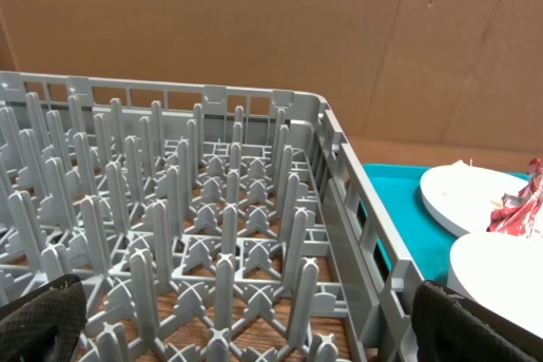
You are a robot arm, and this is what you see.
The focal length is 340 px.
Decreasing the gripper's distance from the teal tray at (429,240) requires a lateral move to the right.
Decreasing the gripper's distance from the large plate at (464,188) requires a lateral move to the right.
